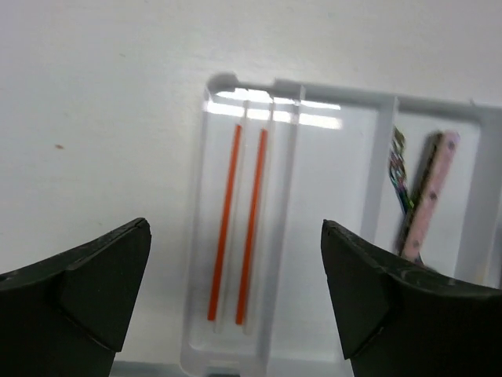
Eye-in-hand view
the red-orange chopstick at <234, 156> distance (gripper tips): 144 millimeters.
